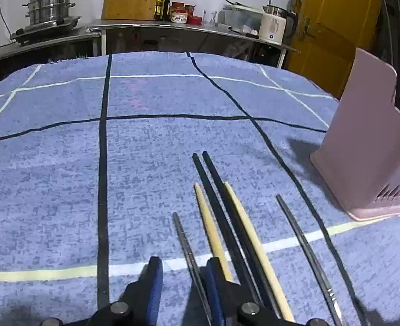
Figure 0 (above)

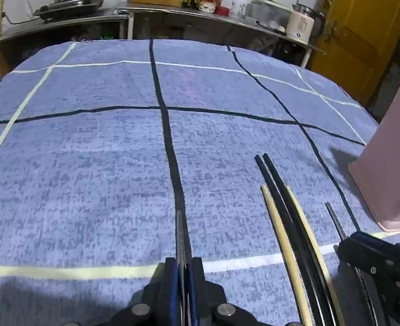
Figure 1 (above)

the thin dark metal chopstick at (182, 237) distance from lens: 5.2 in
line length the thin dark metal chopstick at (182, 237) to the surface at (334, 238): 4.9 in
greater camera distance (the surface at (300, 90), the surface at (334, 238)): the surface at (300, 90)
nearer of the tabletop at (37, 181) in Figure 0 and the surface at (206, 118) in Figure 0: the tabletop at (37, 181) in Figure 0
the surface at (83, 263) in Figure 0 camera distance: 4.2 in
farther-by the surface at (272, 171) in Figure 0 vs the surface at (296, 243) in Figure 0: 2.2 in
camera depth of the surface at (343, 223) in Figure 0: 6.6 in
